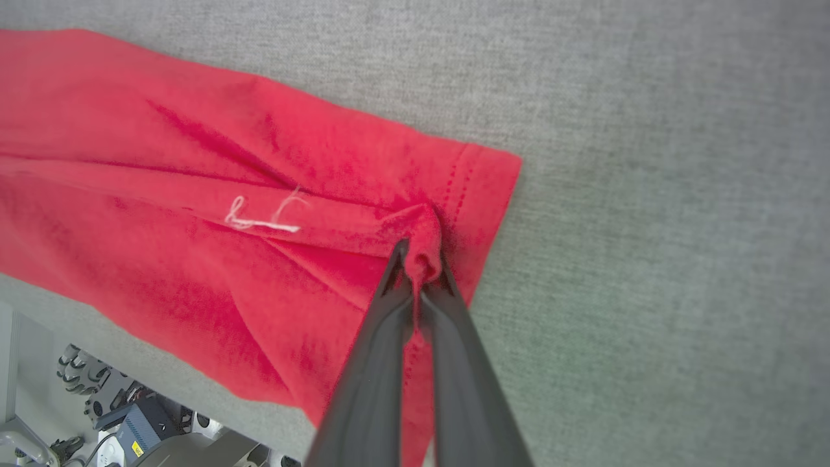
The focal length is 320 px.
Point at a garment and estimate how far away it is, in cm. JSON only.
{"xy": [194, 214], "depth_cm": 12.2}
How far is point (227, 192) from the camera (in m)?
0.117
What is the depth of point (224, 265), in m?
0.126
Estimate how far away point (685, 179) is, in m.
0.090
